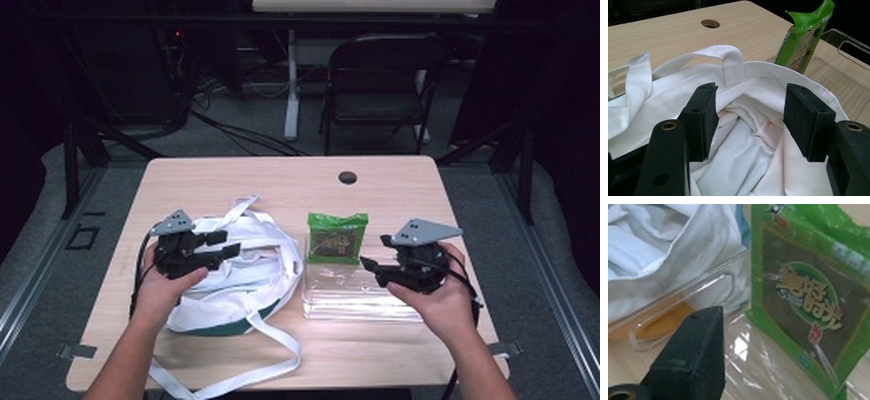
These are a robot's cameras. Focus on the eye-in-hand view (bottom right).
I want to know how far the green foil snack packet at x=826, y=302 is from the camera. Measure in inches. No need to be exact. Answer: about 8 in
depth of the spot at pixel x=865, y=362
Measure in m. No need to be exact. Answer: about 0.30 m
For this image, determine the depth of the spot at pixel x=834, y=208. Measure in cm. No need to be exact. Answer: about 19 cm
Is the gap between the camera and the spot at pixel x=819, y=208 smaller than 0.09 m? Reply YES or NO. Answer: NO
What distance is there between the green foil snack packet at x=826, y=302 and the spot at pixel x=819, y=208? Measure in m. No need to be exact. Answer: about 0.06 m
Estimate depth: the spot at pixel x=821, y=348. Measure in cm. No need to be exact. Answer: about 24 cm
